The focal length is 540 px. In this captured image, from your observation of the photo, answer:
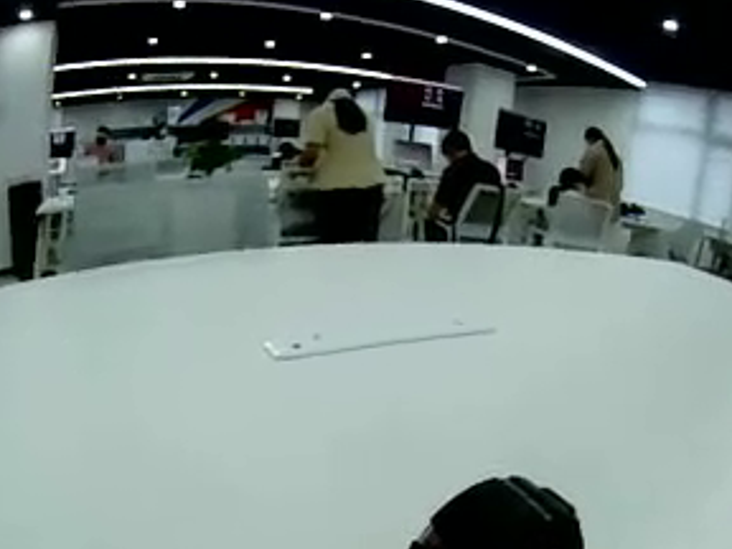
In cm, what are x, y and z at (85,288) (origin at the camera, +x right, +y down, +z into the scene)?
(-47.7, -0.8, 83.9)

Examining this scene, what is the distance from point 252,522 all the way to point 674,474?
0.34 meters

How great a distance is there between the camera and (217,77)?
6922 millimetres

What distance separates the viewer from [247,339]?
616 millimetres

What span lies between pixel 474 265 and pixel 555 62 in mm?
6382

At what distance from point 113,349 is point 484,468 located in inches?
17.26

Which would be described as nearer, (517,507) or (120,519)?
(517,507)

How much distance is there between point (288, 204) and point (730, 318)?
10.603 feet

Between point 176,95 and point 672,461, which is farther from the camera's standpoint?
point 176,95

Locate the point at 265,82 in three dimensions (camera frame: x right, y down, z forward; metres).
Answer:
(-1.408, -2.679, 7.031)

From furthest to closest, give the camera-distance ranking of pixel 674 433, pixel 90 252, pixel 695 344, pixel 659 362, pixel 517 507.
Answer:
pixel 90 252
pixel 695 344
pixel 659 362
pixel 674 433
pixel 517 507

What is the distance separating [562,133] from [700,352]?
6.92 meters

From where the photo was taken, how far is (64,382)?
487mm

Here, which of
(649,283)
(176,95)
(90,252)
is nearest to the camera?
(90,252)

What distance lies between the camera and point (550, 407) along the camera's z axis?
0.48 meters

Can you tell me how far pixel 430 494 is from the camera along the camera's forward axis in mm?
340

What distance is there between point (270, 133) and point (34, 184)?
299.4 centimetres

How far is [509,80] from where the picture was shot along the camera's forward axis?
23.452ft

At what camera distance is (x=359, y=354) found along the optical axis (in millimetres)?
585

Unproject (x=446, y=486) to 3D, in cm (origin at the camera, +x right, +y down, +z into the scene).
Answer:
(5.4, 14.6, 34.9)

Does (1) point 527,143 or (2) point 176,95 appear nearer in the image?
(1) point 527,143

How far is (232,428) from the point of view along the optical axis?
416mm

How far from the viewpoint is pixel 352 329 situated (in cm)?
67.1
